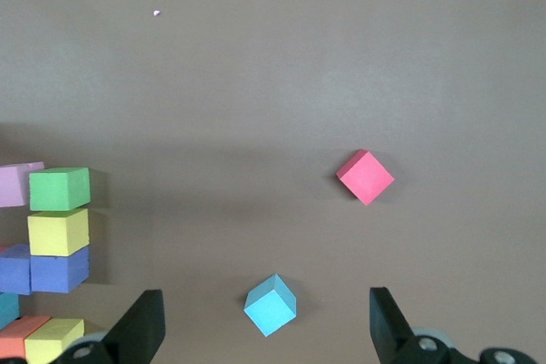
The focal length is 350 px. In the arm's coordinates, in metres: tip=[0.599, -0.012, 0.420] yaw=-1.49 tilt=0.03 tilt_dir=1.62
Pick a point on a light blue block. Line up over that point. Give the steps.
Light blue block: pixel (272, 303)
Spot straight below the gripper: (290, 172)
Error right in the picture ≈ -0.029 m
Error up in the picture ≈ -0.200 m
Picture right, in the arm's axes = (cos(yaw), sin(yaw)) = (cos(-1.49), sin(-1.49)) = (0.081, -0.997)
Picture up, in the arm's axes = (-sin(yaw), cos(yaw)) = (0.997, 0.081)
Move = error right · picture right + error up · picture up = -0.029 · (0.081, -0.997) + (-0.200) · (0.997, 0.081) = (-0.202, 0.013) m
Target = tip + move = (0.599, -0.012) + (-0.202, 0.013) = (0.397, 0.001) m
Distance to move = √((-0.202)² + 0.013²) = 0.202 m
Already lined up (within 0.02 m)? 0.202 ≥ 0.02, so no
